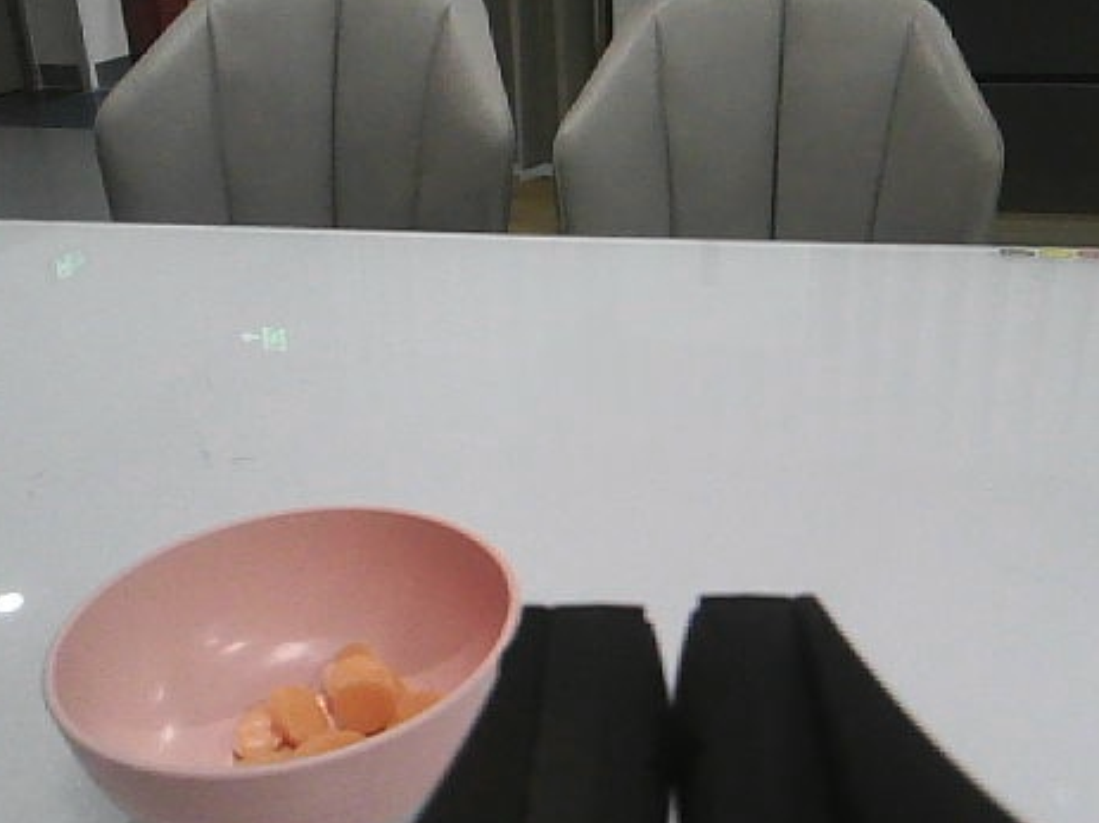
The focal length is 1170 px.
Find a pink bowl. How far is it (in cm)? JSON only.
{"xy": [236, 610], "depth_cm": 39.7}
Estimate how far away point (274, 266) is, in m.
0.861
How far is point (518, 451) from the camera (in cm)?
58.4
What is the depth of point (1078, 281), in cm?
83.3
